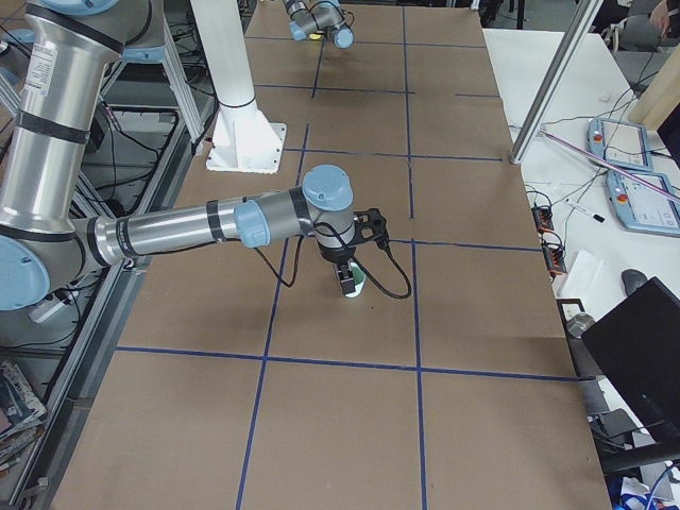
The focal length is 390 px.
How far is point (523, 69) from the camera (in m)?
1.986
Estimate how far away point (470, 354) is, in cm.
103.0
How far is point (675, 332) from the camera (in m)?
0.742
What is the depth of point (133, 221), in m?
0.718
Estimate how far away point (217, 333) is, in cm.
106.2
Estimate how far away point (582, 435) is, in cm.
91.7
